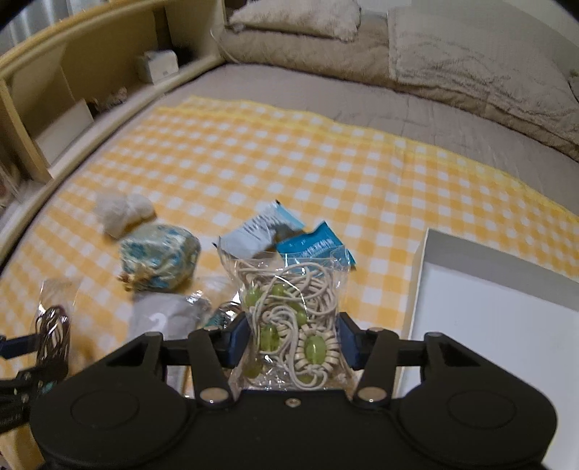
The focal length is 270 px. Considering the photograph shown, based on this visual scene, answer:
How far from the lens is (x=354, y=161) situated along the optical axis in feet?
1.308

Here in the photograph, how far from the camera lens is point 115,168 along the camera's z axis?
38.8 cm

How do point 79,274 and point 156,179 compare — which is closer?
point 79,274

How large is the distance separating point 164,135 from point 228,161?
175 mm

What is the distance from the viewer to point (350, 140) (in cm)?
43.3

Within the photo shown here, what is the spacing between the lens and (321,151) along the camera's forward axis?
0.418m

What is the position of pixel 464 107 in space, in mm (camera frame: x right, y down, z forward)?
(457, -393, 550)

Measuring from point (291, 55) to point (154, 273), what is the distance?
70.6 centimetres

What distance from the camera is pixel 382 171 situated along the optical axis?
14.99 inches

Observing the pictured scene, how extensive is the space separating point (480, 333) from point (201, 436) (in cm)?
29.0

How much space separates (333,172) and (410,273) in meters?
0.192

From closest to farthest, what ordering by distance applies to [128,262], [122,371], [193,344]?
[122,371] → [193,344] → [128,262]

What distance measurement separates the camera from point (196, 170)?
1.262 feet

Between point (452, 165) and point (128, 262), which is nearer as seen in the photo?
point (128, 262)

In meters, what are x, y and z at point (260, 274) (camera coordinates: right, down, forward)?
(-0.019, 0.012, 0.141)

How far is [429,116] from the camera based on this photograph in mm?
515

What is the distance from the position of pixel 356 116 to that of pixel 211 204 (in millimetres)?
355

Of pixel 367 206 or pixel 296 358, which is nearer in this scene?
pixel 296 358

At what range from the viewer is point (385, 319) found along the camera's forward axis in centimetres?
25.1

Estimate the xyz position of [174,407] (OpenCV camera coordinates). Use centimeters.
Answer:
(-2.7, 3.4, 4.7)

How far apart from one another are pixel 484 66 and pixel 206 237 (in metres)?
0.823

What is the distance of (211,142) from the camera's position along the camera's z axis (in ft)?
1.404

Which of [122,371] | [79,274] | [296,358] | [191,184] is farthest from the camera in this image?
[191,184]
